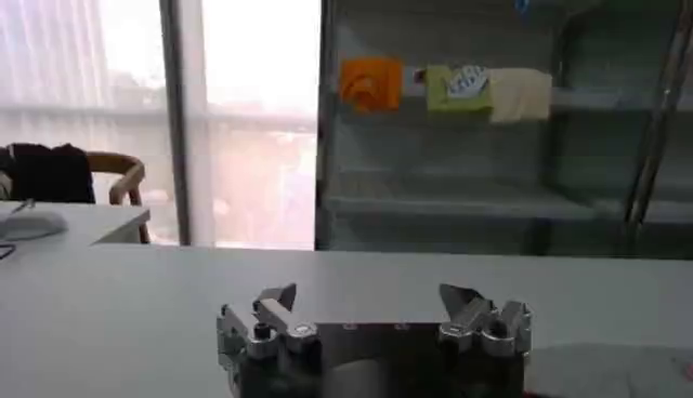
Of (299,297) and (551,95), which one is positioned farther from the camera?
(551,95)

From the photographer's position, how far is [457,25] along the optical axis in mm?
1383

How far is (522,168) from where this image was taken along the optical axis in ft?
4.972

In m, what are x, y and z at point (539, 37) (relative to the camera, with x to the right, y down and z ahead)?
(0.761, -0.659, 1.403)

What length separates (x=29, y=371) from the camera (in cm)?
32.2

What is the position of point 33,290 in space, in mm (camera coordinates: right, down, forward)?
(-397, 110, 447)

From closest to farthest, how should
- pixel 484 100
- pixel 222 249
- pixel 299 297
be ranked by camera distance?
1. pixel 299 297
2. pixel 222 249
3. pixel 484 100

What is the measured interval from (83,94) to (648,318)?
2.124m

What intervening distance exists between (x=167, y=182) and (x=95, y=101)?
1.596ft

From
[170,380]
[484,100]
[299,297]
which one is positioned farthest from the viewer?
[484,100]

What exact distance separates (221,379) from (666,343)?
486mm

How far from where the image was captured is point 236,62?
158.5 cm

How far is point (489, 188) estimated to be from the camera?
1351 millimetres

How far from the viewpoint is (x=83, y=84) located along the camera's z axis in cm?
164.7

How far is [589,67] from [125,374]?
5.067 feet

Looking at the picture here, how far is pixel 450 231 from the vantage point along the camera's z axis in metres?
1.548

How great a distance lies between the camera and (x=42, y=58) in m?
1.616

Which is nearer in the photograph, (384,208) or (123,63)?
(384,208)

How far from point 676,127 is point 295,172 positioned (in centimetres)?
165.6

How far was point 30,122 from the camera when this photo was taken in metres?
1.694

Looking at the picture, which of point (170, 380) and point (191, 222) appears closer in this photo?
point (170, 380)

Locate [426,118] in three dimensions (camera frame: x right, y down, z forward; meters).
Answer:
(0.318, -0.346, 1.448)

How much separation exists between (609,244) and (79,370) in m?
1.391
